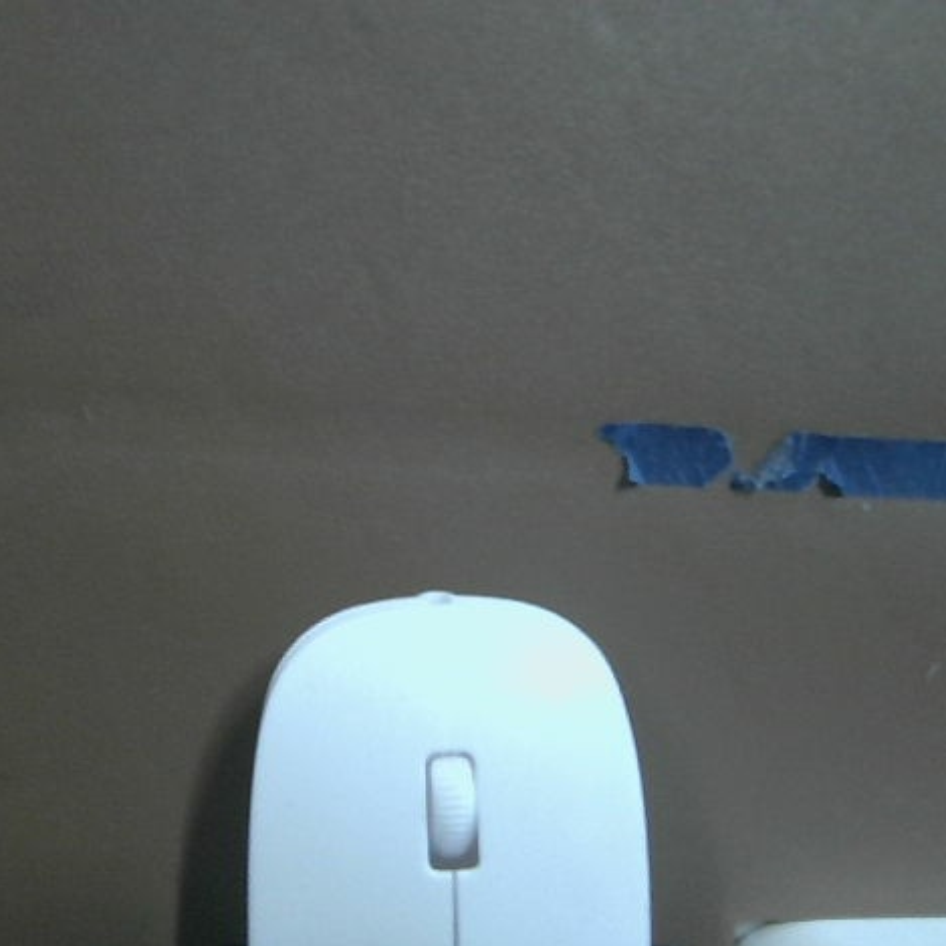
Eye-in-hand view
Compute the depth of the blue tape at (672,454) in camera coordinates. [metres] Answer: 0.152 metres
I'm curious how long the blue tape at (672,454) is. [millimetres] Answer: 19 millimetres
